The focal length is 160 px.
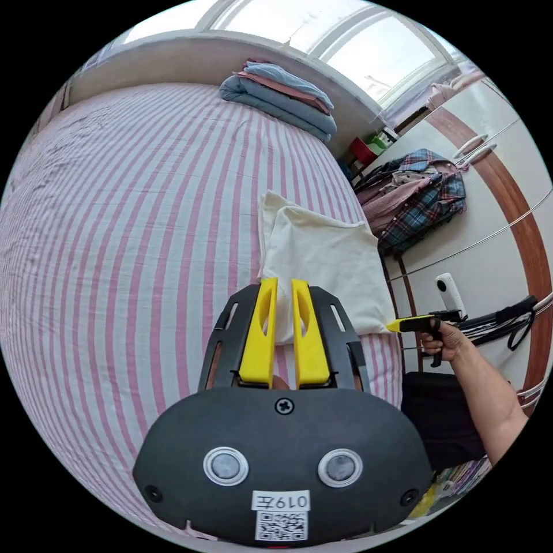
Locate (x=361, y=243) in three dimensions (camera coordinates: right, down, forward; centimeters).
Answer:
(23.0, -9.0, 40.2)

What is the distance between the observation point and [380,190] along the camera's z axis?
1029 millimetres

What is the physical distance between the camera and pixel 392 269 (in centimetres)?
119.8

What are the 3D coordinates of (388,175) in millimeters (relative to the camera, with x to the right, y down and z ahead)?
(893, -815, 969)

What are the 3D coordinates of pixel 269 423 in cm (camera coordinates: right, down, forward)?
(-0.3, 4.9, 4.1)

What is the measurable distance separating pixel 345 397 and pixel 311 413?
0.56 inches

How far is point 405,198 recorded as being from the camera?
2.698 ft

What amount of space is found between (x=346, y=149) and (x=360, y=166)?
0.360m

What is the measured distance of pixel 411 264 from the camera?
103.6cm

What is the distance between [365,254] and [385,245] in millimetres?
910

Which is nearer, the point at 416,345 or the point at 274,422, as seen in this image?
the point at 274,422

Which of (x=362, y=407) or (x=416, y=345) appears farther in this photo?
(x=416, y=345)

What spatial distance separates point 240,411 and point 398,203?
4.361 ft

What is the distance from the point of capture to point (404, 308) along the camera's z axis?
107.3 centimetres

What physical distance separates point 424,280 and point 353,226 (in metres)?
1.114

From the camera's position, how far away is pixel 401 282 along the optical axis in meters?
1.128

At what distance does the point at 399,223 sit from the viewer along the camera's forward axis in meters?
0.895

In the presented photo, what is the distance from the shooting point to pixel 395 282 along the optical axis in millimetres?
1172

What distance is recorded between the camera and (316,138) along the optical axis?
72.3cm

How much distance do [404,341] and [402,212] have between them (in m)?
0.992

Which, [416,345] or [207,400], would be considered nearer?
[207,400]
